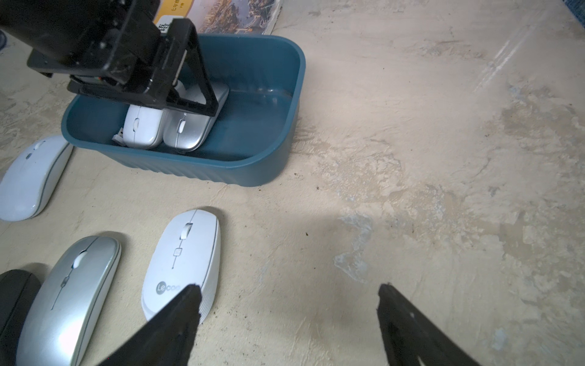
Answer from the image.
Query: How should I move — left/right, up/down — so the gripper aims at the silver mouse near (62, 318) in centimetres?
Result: left by 19.1, down by 8.4
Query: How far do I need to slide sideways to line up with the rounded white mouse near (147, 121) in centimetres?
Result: left by 18.1
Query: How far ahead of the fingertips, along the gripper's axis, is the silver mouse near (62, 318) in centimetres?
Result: 4.2
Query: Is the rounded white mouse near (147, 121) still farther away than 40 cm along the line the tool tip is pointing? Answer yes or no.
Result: no
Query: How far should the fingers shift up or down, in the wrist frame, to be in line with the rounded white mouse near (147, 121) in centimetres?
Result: up by 3.5
